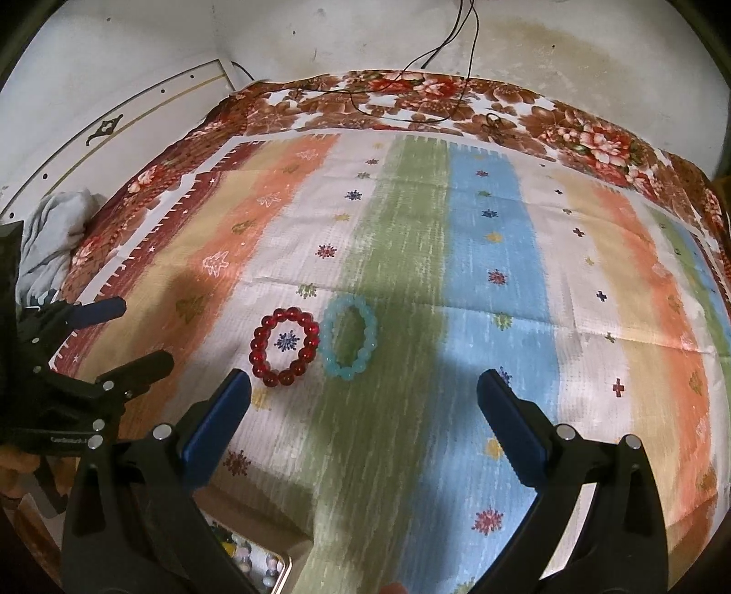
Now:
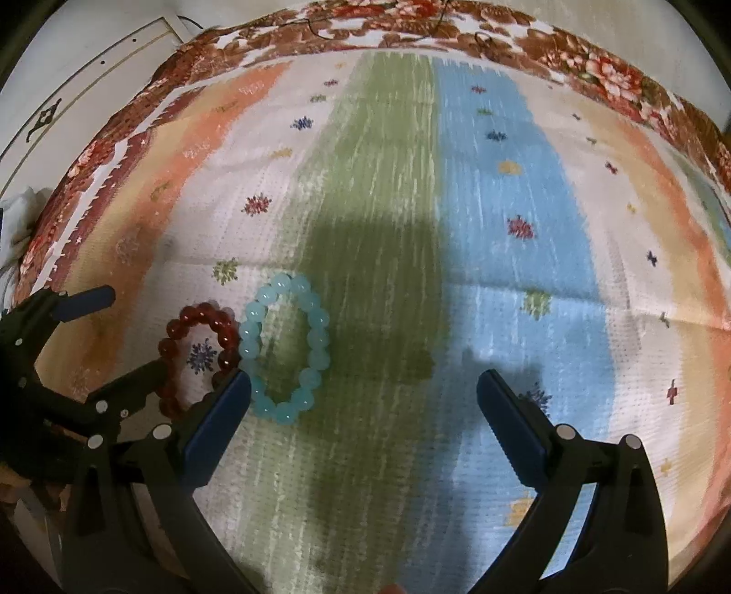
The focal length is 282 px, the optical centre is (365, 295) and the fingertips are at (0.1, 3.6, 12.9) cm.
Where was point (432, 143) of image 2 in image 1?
[444, 219]
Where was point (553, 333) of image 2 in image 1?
[513, 339]
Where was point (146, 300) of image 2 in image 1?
[236, 302]
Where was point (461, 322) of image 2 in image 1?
[454, 328]
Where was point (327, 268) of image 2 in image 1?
[376, 293]
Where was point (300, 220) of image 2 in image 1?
[357, 264]
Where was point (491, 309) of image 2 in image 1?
[472, 322]
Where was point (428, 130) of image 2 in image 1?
[442, 209]
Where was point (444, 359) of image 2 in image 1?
[443, 348]
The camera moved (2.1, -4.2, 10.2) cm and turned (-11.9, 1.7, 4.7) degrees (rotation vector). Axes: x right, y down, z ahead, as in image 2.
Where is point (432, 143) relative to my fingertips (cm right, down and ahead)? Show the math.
Match in image 1: (444, 219)
Lens distortion: too large to triangulate
Depth ≈ 21.0 cm
Right of the camera ≈ 5.7 cm
Down from the camera ≈ -13.0 cm
Offset = (right, down, depth) - fingertips = (5.7, -13.0, 21.0) - (0.1, 3.6, 12.9) = (5.6, -16.6, 8.1) cm
Would the fingertips close on that exact spot? no
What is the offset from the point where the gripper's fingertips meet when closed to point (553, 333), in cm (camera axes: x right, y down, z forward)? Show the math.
Match in image 1: (513, 339)
Lens distortion: noticeable, but triangulation still works here
With the camera's turn undone = (513, 339) rotated by (11.9, -1.7, -4.7) degrees = (502, 268)
Shift in y = 268 - 333 = -65 px
Pixels from centre = 268 - 295 = -27 px
Depth = (focal length · move down - pixels from centre · move ahead) / shift = (282 · (-4.2) - (-27) · 10.2) / (-65) = (-1184.4 - (-275.4)) / (-65) = -909 / (-65) = 14.0 cm
Right of the camera ≈ 11.2 cm
Down from the camera ≈ 2.3 cm
Offset = (right, down, depth) - fingertips = (11.2, 2.3, 14.0) - (0.1, 3.6, 12.9) = (11.1, -1.3, 1.1) cm
Would the fingertips close on that exact spot? no
